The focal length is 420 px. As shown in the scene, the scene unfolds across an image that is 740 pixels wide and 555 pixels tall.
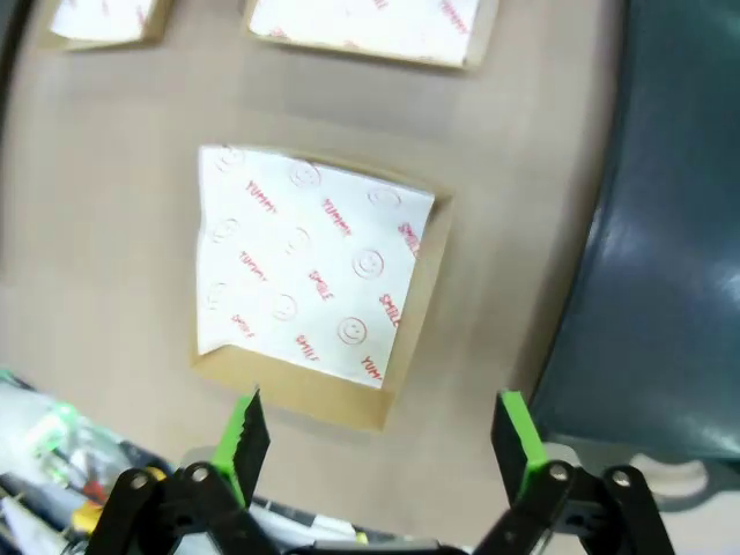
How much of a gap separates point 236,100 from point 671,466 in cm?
39.5

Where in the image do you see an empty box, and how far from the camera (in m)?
(419, 303), 0.239 m

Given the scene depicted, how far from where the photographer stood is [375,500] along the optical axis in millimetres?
282

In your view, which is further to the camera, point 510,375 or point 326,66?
point 510,375

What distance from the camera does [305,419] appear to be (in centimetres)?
27.2

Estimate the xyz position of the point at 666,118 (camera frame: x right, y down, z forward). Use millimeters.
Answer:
(168, -97, 188)

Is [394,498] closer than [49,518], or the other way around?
[394,498]

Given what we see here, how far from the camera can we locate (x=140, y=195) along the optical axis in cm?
25.2

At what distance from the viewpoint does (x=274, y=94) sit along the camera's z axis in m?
0.224

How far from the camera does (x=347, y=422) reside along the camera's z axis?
0.233 metres

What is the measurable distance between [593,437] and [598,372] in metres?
0.050

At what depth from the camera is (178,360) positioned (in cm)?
27.7

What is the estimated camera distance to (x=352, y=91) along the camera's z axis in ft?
0.714

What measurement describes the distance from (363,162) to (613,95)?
150 millimetres

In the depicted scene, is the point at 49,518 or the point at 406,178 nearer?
the point at 406,178

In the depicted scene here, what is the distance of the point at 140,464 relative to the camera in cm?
49.0

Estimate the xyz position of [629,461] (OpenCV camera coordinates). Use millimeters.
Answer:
(181, 125, 243)

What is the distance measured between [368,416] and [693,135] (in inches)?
10.18
